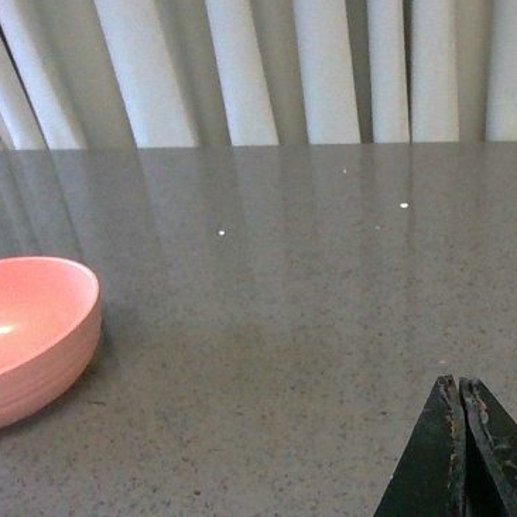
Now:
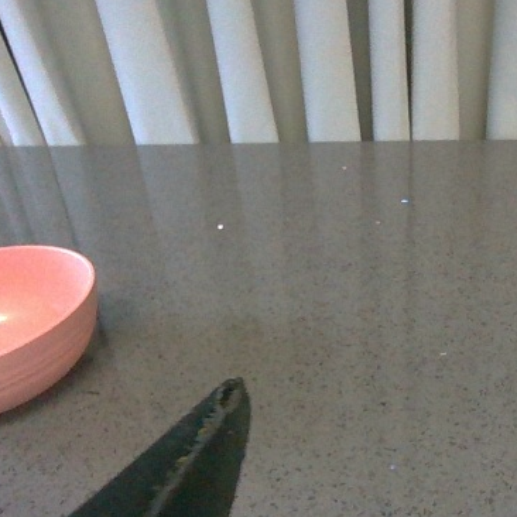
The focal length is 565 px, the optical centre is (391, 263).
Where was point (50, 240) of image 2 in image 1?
[54, 248]
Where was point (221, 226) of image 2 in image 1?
[222, 232]
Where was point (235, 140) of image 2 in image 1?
[235, 143]
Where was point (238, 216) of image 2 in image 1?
[239, 222]
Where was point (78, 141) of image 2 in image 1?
[79, 145]
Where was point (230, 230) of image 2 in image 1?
[232, 236]
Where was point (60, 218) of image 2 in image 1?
[63, 224]
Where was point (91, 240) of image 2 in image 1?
[94, 247]
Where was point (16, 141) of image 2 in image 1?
[17, 145]
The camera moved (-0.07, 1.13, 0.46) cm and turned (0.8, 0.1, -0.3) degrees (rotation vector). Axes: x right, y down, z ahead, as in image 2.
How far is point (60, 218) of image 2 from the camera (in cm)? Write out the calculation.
Same point in image 1: (63, 224)
Lens distortion: small
With the camera's turn undone = (63, 224) rotated by (-0.8, -0.1, 0.3) degrees = (62, 230)
Shift in y = 230 - 218 = 12 px
Pixels from centre = 230 - 263 = -33 px
Depth = (focal length * move down - pixels from centre * move ahead) / shift = (565 * 1.13 - (-33) * 0.46) / 12 = (638.45 - (-15.18)) / 12 = 653.63 / 12 = 54.5 cm
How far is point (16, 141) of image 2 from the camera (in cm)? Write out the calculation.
Same point in image 1: (17, 145)
Lens distortion: too large to triangulate
Estimated depth ≈ 72.5 cm
